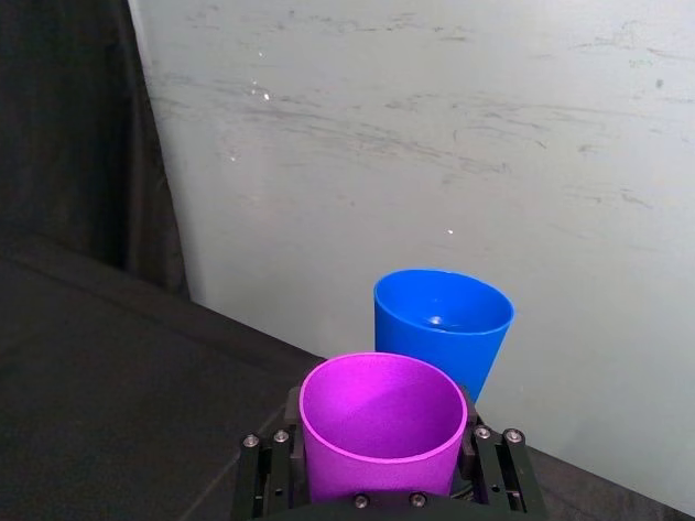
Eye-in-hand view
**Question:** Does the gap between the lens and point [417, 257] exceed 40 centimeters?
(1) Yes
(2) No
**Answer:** 1

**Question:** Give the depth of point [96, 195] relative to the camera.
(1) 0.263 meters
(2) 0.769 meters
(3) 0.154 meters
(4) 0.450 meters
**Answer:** 2

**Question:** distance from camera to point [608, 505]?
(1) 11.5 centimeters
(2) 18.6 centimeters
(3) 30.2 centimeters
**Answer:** 3

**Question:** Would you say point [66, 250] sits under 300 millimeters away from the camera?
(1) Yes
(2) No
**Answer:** 2

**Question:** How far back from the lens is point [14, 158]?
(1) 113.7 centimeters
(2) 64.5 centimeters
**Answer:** 2

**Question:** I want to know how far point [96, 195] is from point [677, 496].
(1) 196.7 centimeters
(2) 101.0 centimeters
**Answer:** 2

